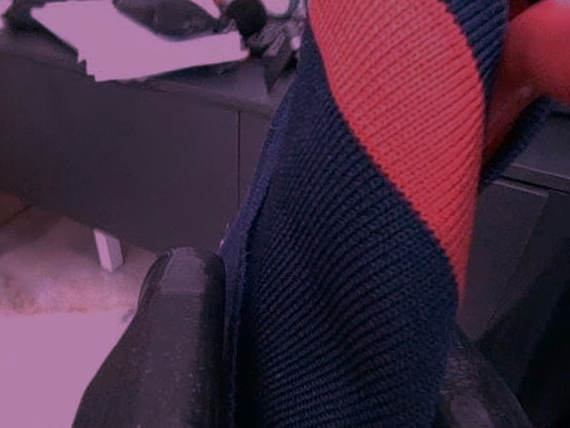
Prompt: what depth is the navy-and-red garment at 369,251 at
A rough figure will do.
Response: About 58mm from the camera.

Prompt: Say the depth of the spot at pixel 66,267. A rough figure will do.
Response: It's 1201mm away.

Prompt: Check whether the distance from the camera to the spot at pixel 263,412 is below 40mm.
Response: no

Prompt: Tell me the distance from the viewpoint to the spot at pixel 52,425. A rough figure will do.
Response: That's 867mm.

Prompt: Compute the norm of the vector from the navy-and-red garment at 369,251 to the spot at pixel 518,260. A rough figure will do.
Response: Straight line: 607mm.

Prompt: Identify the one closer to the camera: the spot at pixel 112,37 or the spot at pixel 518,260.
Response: The spot at pixel 518,260 is the nearer one.

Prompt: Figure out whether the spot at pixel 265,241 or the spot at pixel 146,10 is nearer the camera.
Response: It looks like the spot at pixel 265,241 is nearer.

